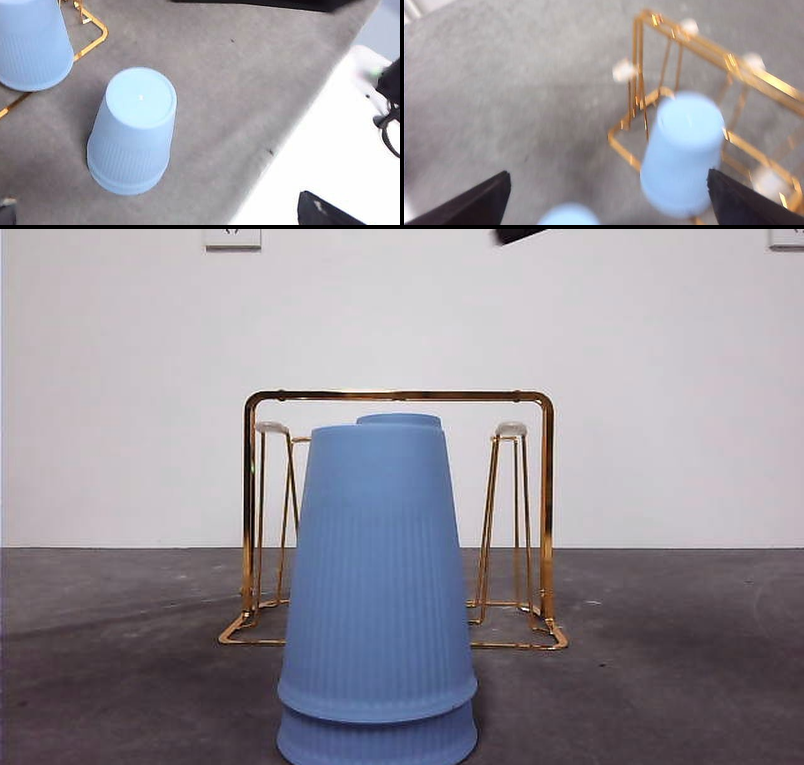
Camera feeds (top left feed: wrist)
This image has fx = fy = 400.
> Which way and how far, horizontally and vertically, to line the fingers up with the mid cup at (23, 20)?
4.4 in to the left / 0.9 in up
